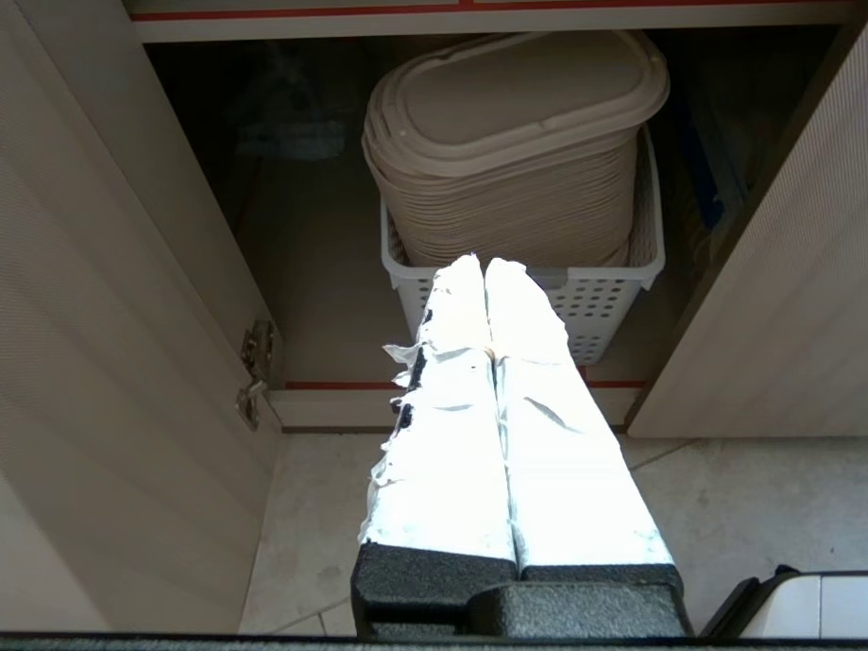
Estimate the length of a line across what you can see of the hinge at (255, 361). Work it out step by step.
True size ≈ 11.1 cm
Edge pixels: (249, 427), (260, 321)
Size in pixels = √((260 - 249)² + (427 - 321)²) = 107 px
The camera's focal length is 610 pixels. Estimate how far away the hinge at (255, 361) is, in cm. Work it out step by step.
Depth = focal length × true size / size in pixels = 610 × 11.1 / 107 = 63.3 cm
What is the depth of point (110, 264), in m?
0.38
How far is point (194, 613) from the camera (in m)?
0.51
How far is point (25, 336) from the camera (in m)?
0.31
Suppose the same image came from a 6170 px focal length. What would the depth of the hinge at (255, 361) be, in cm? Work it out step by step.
Depth = focal length × true size / size in pixels = 6170 × 11.1 / 107 = 640.1 cm
